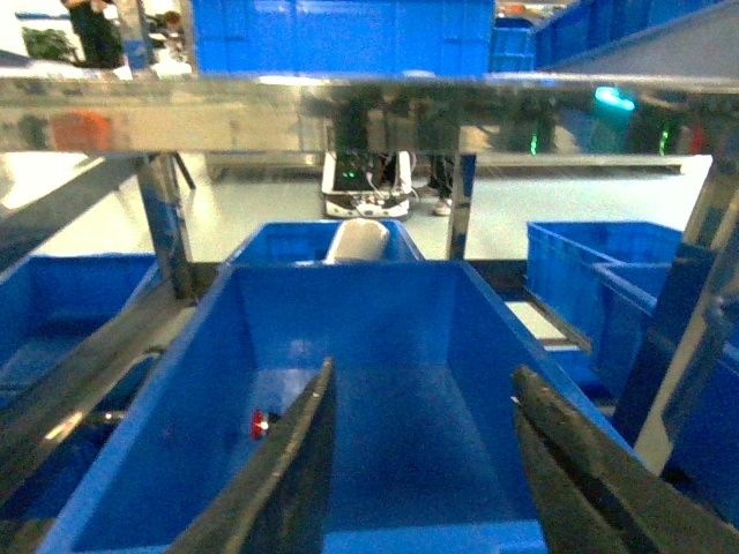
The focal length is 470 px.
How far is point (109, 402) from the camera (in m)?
0.720
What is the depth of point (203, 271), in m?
1.143
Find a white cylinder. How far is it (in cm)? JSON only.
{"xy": [360, 239], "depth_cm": 102.9}
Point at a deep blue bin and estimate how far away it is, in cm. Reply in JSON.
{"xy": [427, 346], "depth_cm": 73.8}
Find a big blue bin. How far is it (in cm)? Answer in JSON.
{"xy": [291, 241], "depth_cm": 112.3}
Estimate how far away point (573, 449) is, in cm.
7.6
